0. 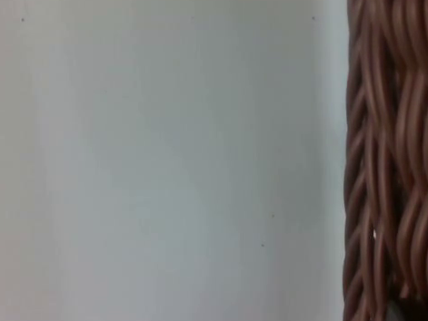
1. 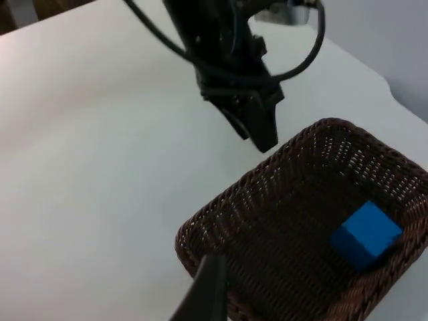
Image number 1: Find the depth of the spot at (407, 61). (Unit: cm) 64.9 cm
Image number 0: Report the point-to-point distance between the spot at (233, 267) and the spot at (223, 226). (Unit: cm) 2.4 cm
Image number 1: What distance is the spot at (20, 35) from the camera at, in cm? 72.7 cm
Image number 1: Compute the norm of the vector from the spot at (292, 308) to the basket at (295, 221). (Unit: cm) 11.1 cm
